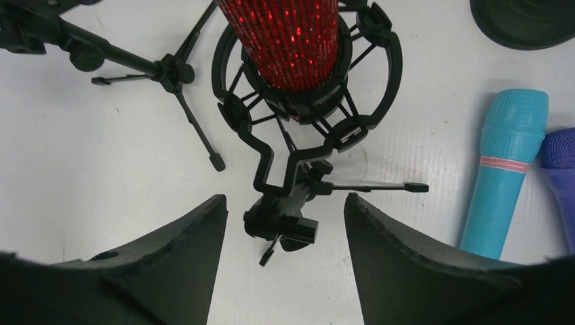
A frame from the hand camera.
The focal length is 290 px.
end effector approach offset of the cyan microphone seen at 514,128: 9.8 centimeters
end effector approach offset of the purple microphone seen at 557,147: 8.6 centimeters
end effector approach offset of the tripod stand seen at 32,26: 10.1 centimeters
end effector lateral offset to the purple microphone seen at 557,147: right: 22.8 centimeters
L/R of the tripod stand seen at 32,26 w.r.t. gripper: left
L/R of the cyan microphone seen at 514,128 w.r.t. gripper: right
